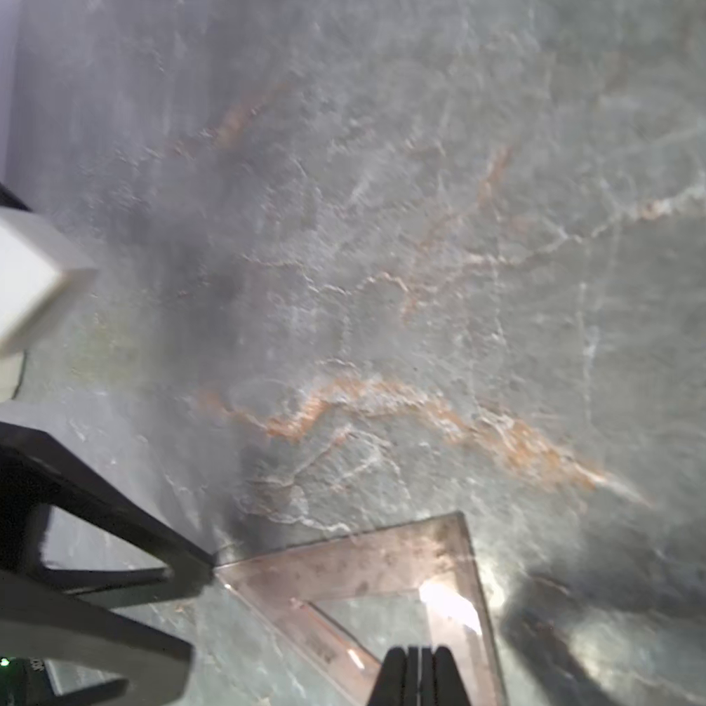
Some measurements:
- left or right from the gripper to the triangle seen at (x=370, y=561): left
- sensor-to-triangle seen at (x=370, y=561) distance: 13 centimetres
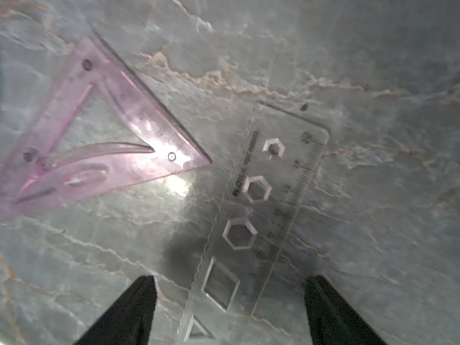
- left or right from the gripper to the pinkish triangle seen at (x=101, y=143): left
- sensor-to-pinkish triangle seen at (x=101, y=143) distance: 10 centimetres
